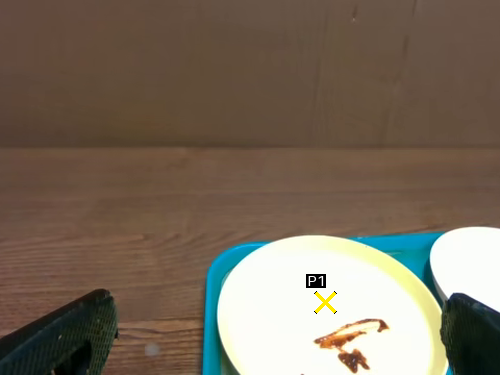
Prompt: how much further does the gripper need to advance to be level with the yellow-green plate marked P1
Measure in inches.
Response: 6.2 inches

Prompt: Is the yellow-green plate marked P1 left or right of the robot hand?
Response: Right

